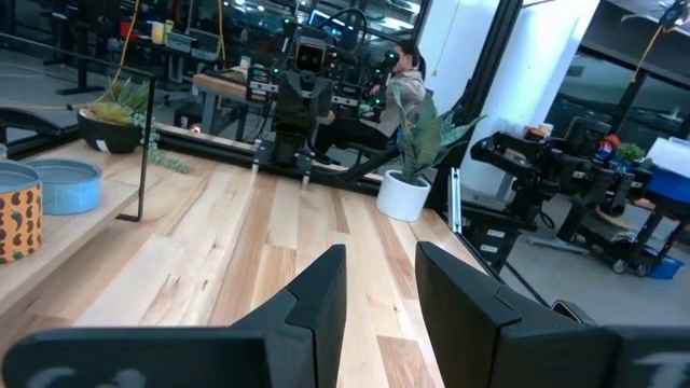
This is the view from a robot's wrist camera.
spatial distance pixel (556, 333) to pixel (177, 174) (metres) ... 0.65
lens-to-pixel (177, 174) distance (metres) ... 0.61
pixel (666, 147) camera depth (metres) ... 2.57
pixel (556, 333) or pixel (672, 298) nearer camera ... pixel (556, 333)
